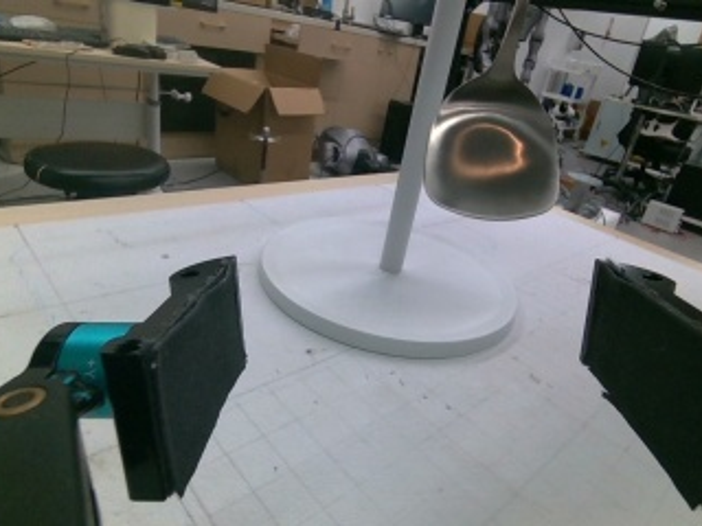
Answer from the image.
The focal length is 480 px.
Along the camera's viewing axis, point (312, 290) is 34.1 cm out.
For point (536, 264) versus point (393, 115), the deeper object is point (393, 115).
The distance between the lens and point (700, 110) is 362.1 cm.
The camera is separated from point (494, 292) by 38.4 cm.
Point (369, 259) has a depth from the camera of 40.4 cm.
